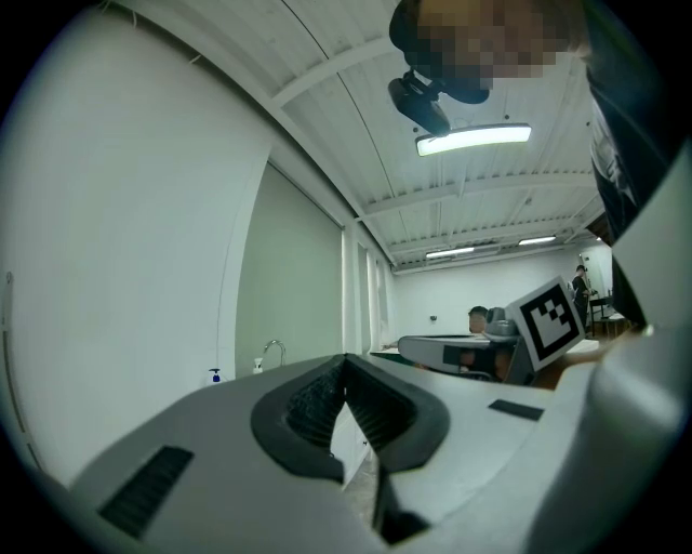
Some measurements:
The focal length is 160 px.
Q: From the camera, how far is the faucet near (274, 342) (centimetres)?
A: ~85 centimeters.
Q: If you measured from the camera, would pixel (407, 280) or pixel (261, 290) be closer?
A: Pixel (261, 290).
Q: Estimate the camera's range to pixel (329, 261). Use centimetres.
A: ~202 centimeters.
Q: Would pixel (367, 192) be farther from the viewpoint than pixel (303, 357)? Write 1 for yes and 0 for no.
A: 1
